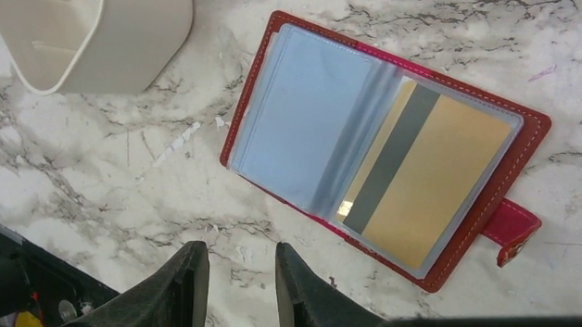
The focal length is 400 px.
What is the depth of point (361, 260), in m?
0.24
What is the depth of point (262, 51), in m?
0.25
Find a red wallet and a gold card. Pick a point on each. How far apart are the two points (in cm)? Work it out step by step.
Red wallet: at (346, 97), depth ≈ 21.9 cm
Gold card: at (438, 141), depth ≈ 19.8 cm
Gap across the image ≈ 4.9 cm
Depth gap = 21.9 - 19.8 = 2.1 cm
Distance = √(gap across the image² + depth gap²) = √(4.9² + 2.1²) = 5.3 cm
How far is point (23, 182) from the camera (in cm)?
42.7
